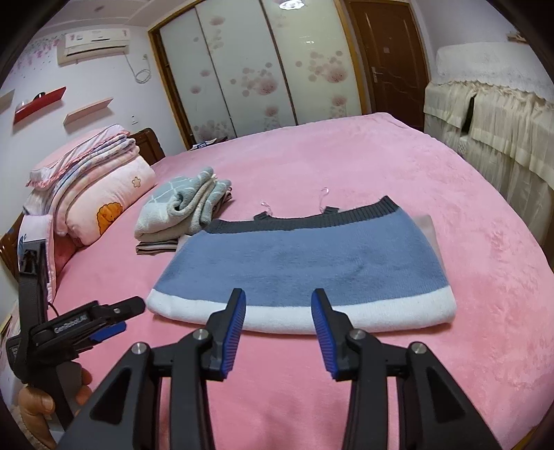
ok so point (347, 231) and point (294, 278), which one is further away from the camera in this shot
point (347, 231)
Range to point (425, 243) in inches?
10.1
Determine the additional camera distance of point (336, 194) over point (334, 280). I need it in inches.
8.0
